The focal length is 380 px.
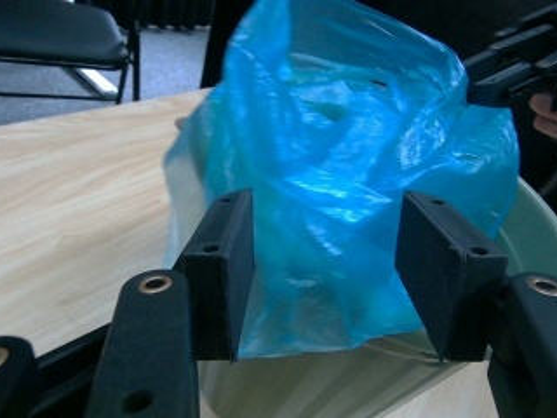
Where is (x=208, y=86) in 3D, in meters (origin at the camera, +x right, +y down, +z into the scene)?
(-0.312, -0.546, 1.683)

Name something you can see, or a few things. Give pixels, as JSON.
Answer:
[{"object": "bag", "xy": [342, 148]}]

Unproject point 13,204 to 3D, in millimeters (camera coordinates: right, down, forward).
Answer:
(-247, -4, 357)

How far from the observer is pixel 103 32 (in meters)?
1.114

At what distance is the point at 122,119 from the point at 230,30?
1.158m

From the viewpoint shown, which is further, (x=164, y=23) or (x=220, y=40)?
(x=164, y=23)

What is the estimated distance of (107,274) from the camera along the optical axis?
33.1 cm

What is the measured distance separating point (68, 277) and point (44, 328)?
47 mm

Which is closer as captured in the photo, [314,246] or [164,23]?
[314,246]

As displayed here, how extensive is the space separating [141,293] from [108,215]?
34.5cm

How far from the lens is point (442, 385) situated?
0.342 meters

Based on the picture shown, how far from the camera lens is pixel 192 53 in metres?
2.311

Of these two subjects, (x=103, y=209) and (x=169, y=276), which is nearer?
(x=169, y=276)

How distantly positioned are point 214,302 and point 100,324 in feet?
0.865

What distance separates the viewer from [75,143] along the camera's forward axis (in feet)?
1.471

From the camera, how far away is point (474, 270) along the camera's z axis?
0.234ft

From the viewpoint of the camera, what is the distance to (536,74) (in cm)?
24.9

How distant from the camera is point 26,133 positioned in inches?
17.22
